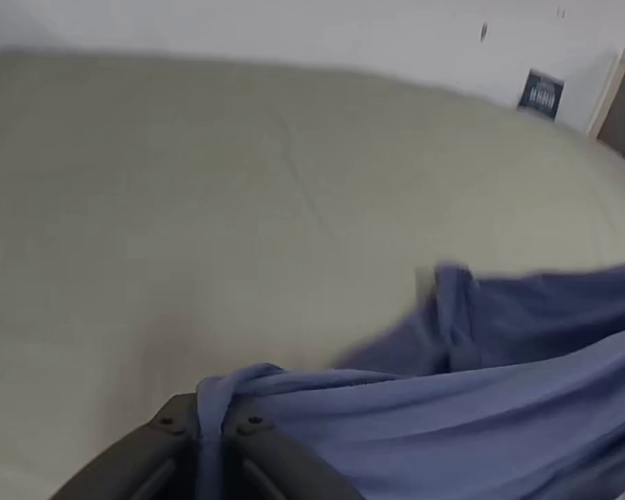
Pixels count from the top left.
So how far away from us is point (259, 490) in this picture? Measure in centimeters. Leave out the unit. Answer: 7.3
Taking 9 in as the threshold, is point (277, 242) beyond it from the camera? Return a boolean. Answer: true
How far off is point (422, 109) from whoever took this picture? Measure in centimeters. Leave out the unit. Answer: 82.1
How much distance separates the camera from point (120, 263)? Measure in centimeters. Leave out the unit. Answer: 34.2
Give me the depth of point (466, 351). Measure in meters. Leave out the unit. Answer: 0.330
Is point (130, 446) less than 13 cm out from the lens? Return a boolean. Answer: true
